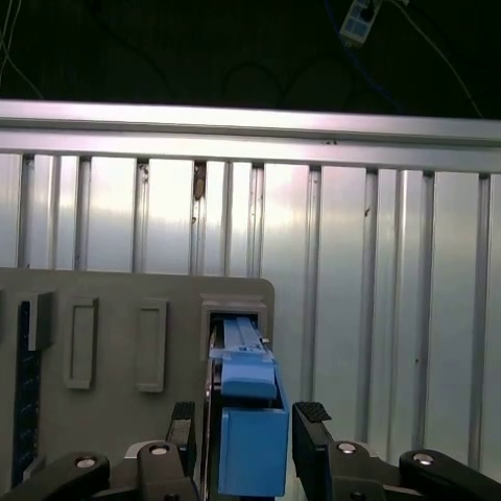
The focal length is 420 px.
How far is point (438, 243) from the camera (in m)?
0.289
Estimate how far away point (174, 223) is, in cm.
28.7
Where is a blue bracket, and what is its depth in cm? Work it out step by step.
Pixel: (253, 432)
Opposite edges: (222, 409), (288, 405)
Apparent span = √((288 − 222)² + (409 − 405)²) = 66 px
Actual span ≈ 2.1 cm
Distance from the camera = focal length × actual span ÷ apparent span = 420 × 2.1 ÷ 66 = 13.4 cm
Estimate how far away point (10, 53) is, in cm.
111.6
